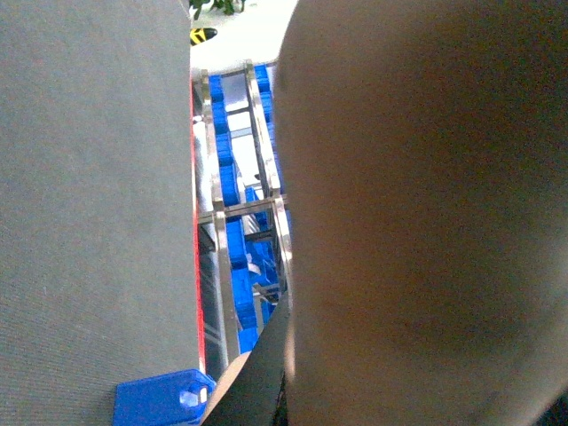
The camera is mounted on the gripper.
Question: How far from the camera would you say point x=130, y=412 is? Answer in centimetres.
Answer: Point x=130, y=412 sits about 33.3 centimetres away.

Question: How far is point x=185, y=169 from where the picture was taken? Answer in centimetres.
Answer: I'd say 77.1 centimetres.

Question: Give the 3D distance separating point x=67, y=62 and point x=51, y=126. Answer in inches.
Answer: ~4.1 inches

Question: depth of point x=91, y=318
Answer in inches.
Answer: Around 13.2 inches.

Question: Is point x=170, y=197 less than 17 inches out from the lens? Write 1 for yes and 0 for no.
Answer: 0

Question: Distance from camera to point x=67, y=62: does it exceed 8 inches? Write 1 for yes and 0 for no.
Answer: 1

